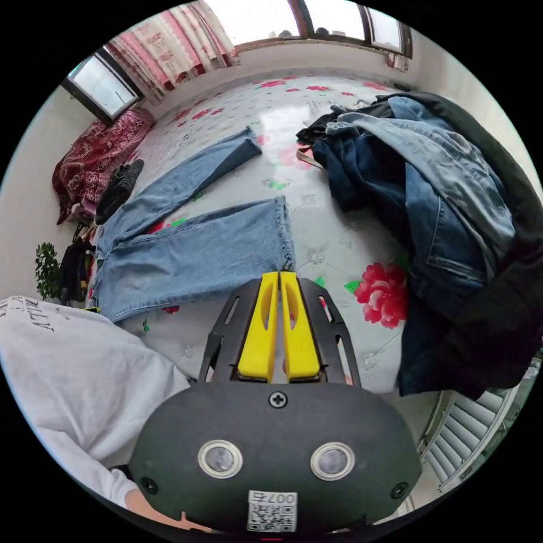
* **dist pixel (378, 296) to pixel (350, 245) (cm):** 12
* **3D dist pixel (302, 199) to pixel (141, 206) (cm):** 66
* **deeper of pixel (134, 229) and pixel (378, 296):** pixel (134, 229)
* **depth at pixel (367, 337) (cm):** 26
